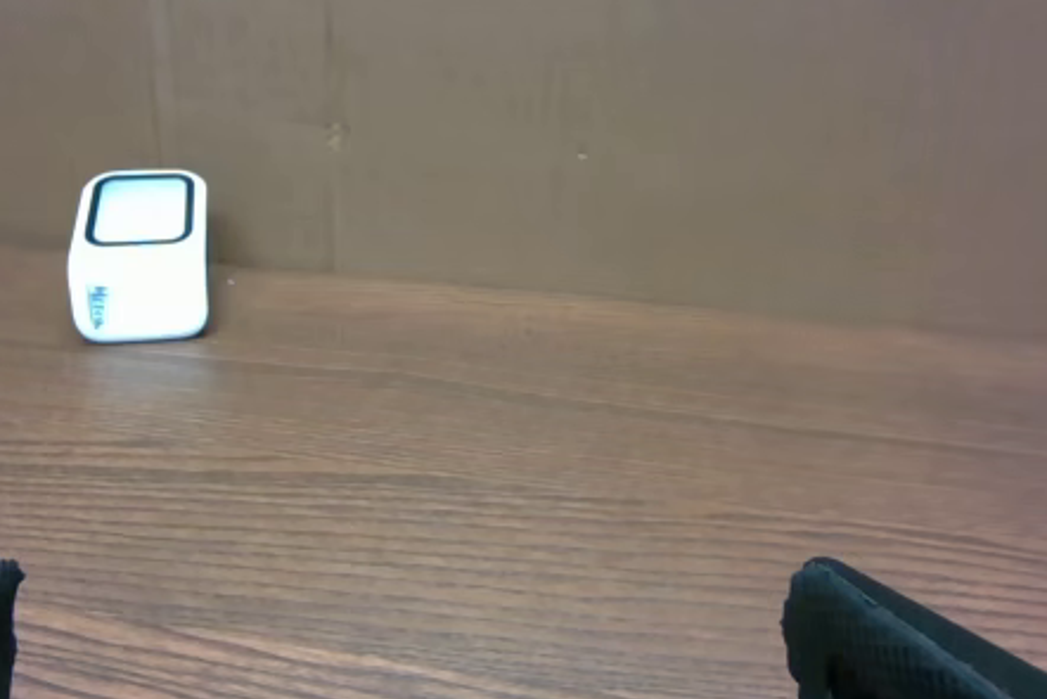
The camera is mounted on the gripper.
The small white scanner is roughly 0.088 m across.
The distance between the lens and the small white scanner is 0.515 m.
